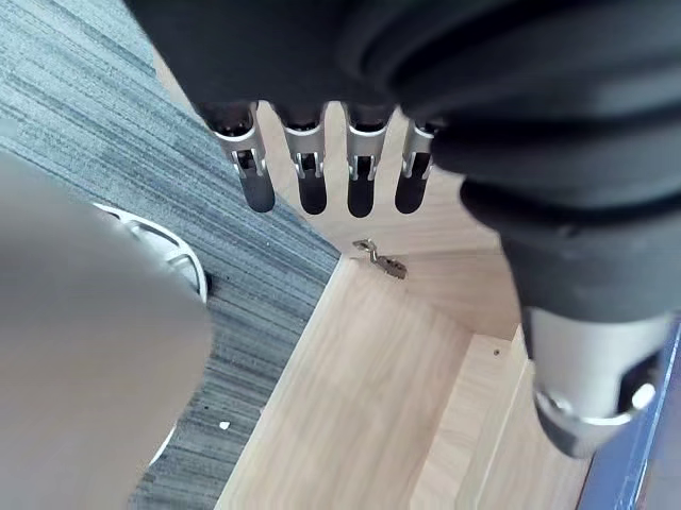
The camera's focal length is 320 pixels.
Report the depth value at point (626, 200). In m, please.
Depth: 0.038 m.

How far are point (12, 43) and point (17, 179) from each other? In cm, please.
57.7 cm or so.

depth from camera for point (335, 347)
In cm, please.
It's about 61.2 cm away.

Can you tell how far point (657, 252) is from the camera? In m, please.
0.037 m or so.

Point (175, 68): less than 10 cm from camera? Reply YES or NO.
YES

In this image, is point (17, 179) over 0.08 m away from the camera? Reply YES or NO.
YES

